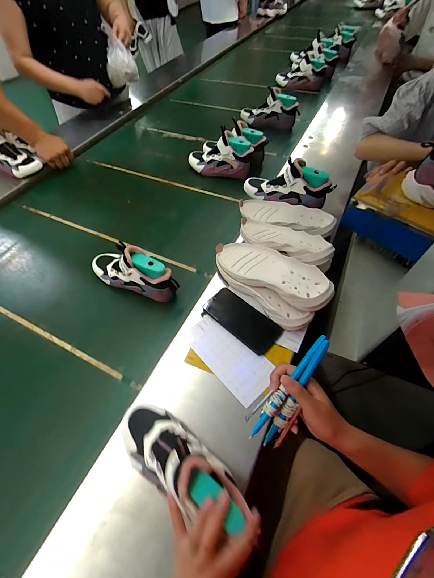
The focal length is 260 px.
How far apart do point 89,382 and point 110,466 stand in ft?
0.559

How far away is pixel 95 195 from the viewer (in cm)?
89.6

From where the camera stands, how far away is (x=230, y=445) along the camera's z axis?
0.446 metres

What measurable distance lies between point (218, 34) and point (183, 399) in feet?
7.995

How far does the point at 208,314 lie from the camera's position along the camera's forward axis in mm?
575

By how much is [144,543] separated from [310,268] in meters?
0.523

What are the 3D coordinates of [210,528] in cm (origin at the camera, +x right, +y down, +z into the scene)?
(-0.7, 26.3, 28.8)

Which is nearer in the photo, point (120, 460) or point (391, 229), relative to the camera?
point (120, 460)

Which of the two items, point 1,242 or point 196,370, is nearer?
point 196,370

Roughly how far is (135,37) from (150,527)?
2922 millimetres

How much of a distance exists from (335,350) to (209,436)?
353 millimetres

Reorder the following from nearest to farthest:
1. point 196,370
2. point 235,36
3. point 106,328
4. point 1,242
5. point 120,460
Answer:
1. point 120,460
2. point 196,370
3. point 106,328
4. point 1,242
5. point 235,36

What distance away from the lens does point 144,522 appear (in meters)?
0.384

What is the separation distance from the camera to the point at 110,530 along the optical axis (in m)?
0.383

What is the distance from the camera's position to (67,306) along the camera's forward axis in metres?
0.649

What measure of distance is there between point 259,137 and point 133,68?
0.648 meters

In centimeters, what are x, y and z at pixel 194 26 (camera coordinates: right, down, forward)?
(-17.0, -194.8, 197.3)

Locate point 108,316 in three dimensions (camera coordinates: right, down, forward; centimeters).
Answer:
(-25.9, 6.6, 62.7)

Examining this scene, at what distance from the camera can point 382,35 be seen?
1171 mm

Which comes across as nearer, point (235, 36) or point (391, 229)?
point (391, 229)

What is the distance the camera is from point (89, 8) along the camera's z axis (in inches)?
40.40

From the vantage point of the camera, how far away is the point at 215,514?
0.292m

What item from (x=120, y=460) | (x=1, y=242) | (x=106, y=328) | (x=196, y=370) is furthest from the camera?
(x=1, y=242)
